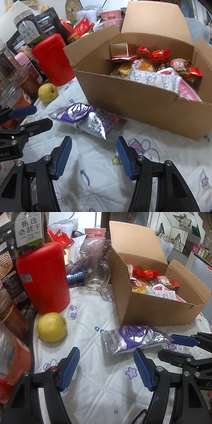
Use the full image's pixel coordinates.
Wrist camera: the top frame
Query: Looking at this photo, what's the depth of point (x=27, y=139)?
Result: 8.8 cm
Query: The box at pixel (x=145, y=101) is how far from point (x=99, y=176)?
Result: 11.9 cm
Query: Order the box at pixel (x=145, y=101) and point (x=170, y=92) by distance to the camera: which is closest?
Result: Point (x=170, y=92)
